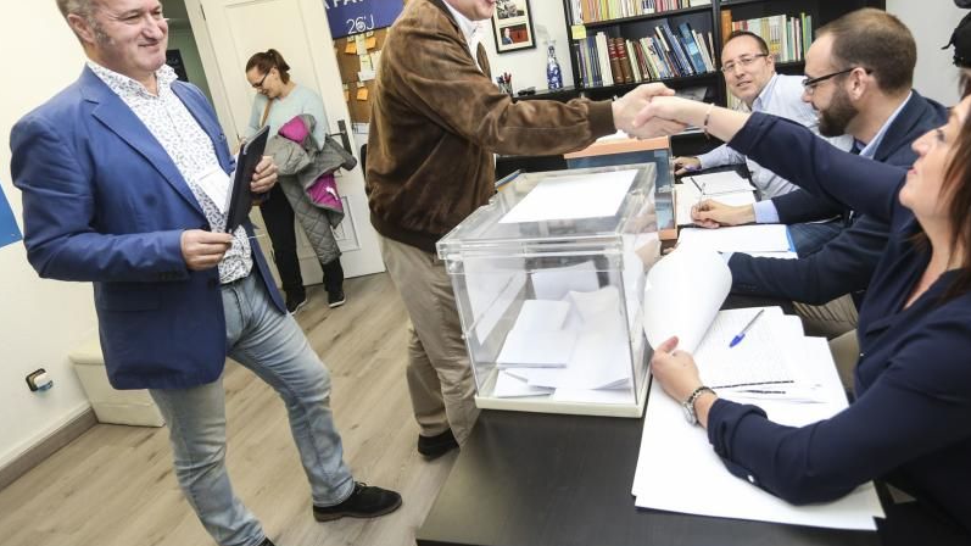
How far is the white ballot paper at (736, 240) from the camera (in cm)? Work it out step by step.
Endpoints: (677, 240), (791, 241)
Real size ≈ 29.4 cm
Size in the image = √((791 − 677)² + (241 − 240)²) = 114 px
Focal length ≈ 600 px
Depth = focal length × real size ÷ size in the image = 600 × 29.4 ÷ 114 = 154.7 cm
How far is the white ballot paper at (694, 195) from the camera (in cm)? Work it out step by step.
Endpoints: (675, 216), (753, 190)
Real size ≈ 27.4 cm
Size in the image = √((753 − 675)² + (216 − 190)²) = 82 px
Depth = focal length × real size ÷ size in the image = 600 × 27.4 ÷ 82 = 200.5 cm
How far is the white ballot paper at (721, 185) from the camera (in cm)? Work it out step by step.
Endpoints: (681, 182), (751, 183)
Real size ≈ 25.9 cm
Size in the image = √((751 − 681)² + (183 − 182)²) = 70 px
Depth = focal length × real size ÷ size in the image = 600 × 25.9 ÷ 70 = 222.0 cm
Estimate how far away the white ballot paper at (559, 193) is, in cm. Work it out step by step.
Endpoints: (500, 221), (636, 170)
Real size ≈ 26.9 cm
Size in the image = √((636 − 500)² + (221 − 170)²) = 145 px
Depth = focal length × real size ÷ size in the image = 600 × 26.9 ÷ 145 = 111.3 cm
